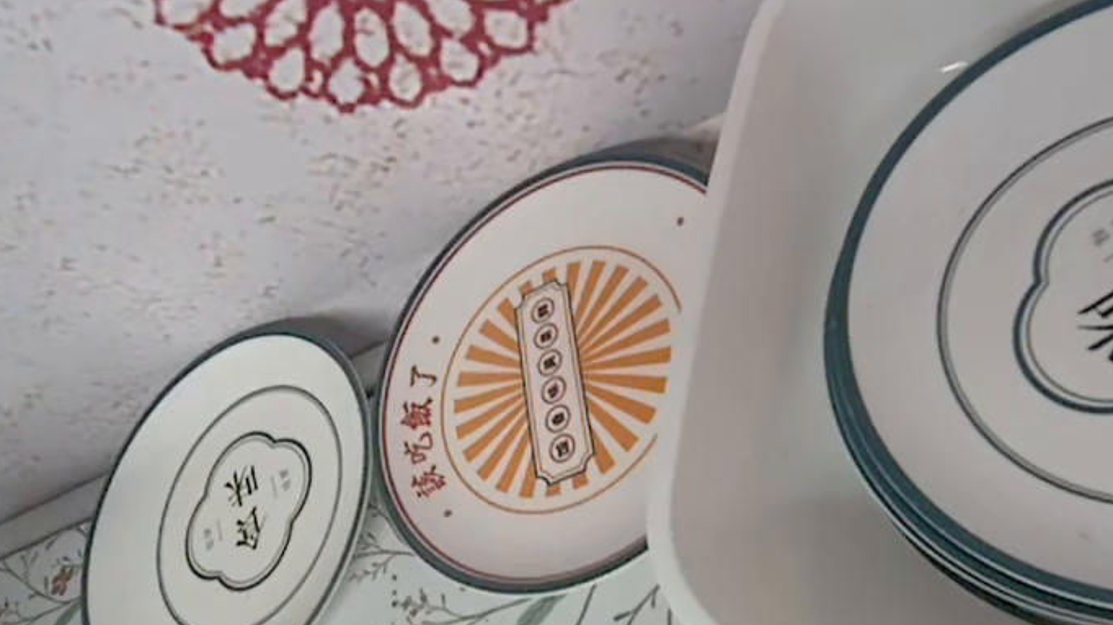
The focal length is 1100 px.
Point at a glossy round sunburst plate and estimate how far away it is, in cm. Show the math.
Location: (537, 340)
Opposite edges: (487, 589), (574, 162)
Size in pixels = sqrt((574 - 487)**2 + (589 - 162)**2) = 436 px
True size ~ 17.6 cm
Depth = focal length * true size / size in pixels = 1100 * 17.6 / 436 = 44.4 cm
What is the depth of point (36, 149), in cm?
45.1
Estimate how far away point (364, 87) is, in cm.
43.6
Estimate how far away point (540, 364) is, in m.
0.455
